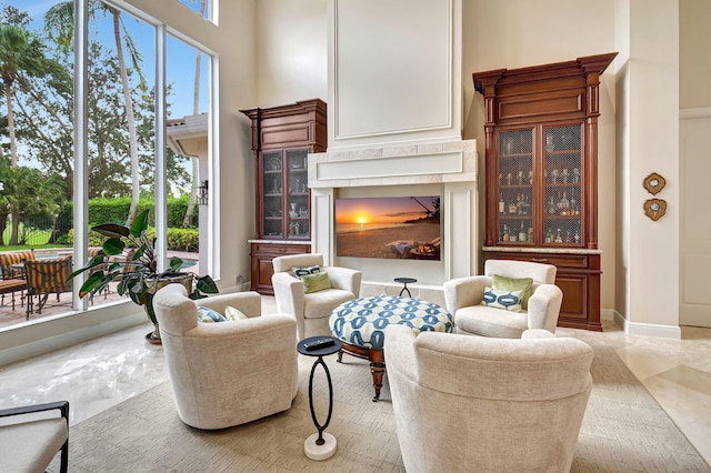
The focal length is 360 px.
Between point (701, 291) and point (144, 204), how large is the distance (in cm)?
678

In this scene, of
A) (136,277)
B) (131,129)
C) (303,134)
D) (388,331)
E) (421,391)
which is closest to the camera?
(421,391)

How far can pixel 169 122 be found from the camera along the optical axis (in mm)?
4945

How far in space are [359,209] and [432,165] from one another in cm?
120

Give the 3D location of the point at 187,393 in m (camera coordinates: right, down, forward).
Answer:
(-0.98, 0.92, 2.09)

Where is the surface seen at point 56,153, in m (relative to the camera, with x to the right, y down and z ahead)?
(-3.05, -0.84, 3.66)

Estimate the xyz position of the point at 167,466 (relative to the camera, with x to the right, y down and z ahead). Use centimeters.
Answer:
(-97, 118, 184)

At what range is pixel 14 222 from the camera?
11.1 ft

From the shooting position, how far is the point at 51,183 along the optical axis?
3635mm

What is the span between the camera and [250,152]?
6.21m

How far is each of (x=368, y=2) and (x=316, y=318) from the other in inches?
171

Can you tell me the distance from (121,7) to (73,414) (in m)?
4.34

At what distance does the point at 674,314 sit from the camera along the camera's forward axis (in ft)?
12.2

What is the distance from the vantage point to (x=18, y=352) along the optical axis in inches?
127

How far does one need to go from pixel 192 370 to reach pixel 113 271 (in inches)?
97.0

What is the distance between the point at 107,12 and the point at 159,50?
0.64 meters

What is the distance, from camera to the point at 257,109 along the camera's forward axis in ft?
18.8

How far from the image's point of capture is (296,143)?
5609 mm

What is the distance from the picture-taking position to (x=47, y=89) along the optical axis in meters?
3.58

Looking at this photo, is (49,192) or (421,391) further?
(49,192)

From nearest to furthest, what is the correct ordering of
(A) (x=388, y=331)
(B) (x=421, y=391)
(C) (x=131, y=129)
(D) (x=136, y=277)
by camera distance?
1. (B) (x=421, y=391)
2. (A) (x=388, y=331)
3. (D) (x=136, y=277)
4. (C) (x=131, y=129)

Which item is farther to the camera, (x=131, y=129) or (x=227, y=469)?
(x=131, y=129)

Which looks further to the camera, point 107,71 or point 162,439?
point 107,71
